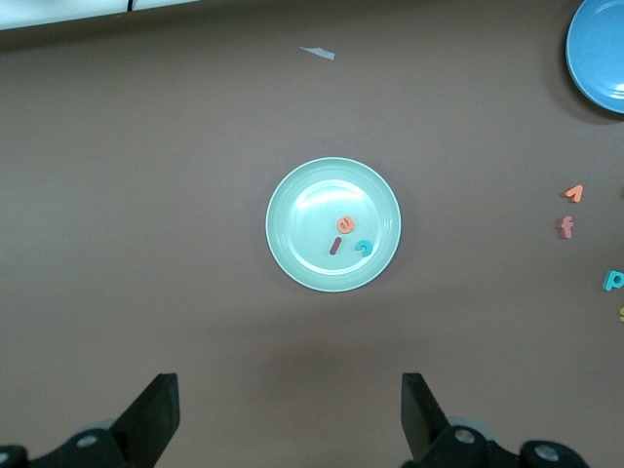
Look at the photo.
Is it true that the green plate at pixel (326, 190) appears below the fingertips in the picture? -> no
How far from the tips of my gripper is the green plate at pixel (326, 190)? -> ~0.428 m
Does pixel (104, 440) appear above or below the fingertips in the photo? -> below
